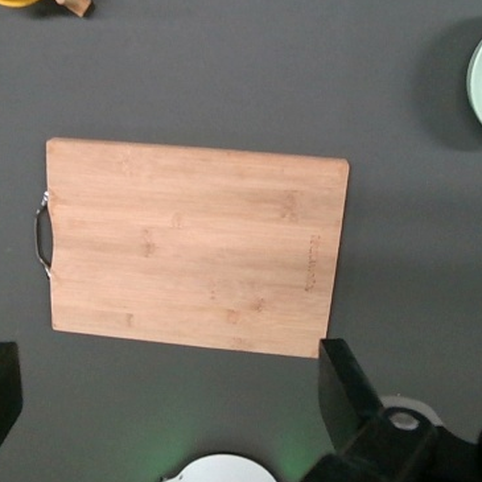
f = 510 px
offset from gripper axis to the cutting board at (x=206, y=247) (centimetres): 1.3 to the right; 5.0 down
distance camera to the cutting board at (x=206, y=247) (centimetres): 57.7
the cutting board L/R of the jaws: right
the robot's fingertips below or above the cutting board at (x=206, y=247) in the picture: below
